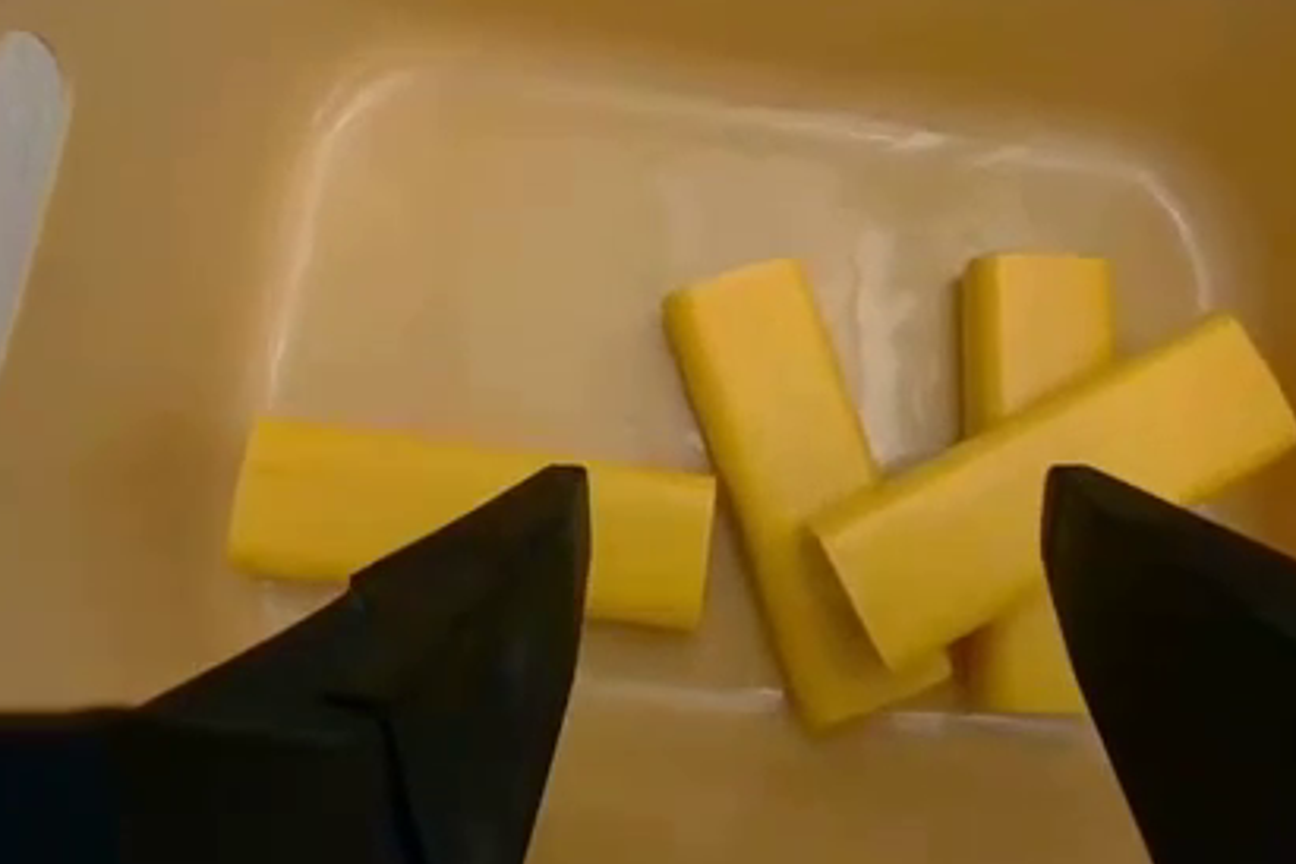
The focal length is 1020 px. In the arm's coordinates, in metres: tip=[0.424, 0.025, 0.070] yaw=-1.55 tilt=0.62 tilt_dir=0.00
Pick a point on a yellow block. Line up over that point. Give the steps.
Yellow block: at (793, 458)
Spot straight below the gripper: (792, 528)
Error right in the image ≈ 0.000 m
Error up in the image ≈ 0.011 m
Image right, in the arm's axes = (cos(yaw), sin(yaw)) = (cos(-1.55), sin(-1.55)) = (0.021, -1.000)
Image up, in the arm's axes = (-sin(yaw), cos(yaw)) = (1.000, 0.021)
Move = error right · image right + error up · image up = 0.000 · (0.021, -1.000) + 0.011 · (1.000, 0.021) = (0.011, 0.000) m
Target = tip + move = (0.424, 0.025) + (0.011, 0.000) = (0.435, 0.025) m
Length of the move = √(0.011² + 0.000²) = 0.011 m
Lined up to begin with (within 0.02 m)? 0.011 < 0.02, so yes
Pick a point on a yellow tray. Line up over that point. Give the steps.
Yellow tray: at (496, 83)
Spot straight below the gripper: (792, 528)
Error right in the image ≈ -0.051 m
Error up in the image ≈ 0.079 m
Image right, in the arm's axes = (cos(yaw), sin(yaw)) = (cos(-1.55), sin(-1.55)) = (0.021, -1.000)
Image up, in the arm's axes = (-sin(yaw), cos(yaw)) = (1.000, 0.021)
Move = error right · image right + error up · image up = -0.051 · (0.021, -1.000) + 0.079 · (1.000, 0.021) = (0.078, 0.053) m
Target = tip + move = (0.424, 0.025) + (0.078, 0.053) = (0.502, 0.078) m
Length of the move = √(0.078² + 0.053²) = 0.094 m
Lined up to begin with (within 0.02 m)? 0.094 ≥ 0.02, so no
